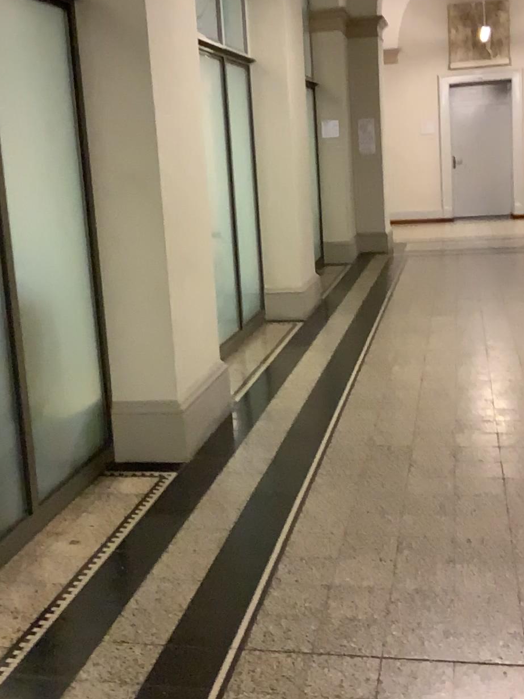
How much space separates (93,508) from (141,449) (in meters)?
0.55

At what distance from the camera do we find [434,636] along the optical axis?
105 inches

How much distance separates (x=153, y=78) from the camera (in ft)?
13.4

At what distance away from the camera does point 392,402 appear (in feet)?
16.2

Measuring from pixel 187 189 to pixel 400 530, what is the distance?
79.1 inches

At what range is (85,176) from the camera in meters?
4.18

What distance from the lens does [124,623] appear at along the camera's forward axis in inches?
112

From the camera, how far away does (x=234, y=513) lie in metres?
3.66

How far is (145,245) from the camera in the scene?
13.7 feet

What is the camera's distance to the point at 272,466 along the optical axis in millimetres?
4142

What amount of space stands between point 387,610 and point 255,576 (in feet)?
1.62

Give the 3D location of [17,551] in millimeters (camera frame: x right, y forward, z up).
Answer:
(-902, 3422, -741)

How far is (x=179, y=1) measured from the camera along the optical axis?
4.35m

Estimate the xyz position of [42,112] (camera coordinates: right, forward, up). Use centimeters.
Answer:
(-94, 382, 101)

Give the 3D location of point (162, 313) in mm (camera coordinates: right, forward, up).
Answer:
(-466, 4234, 172)
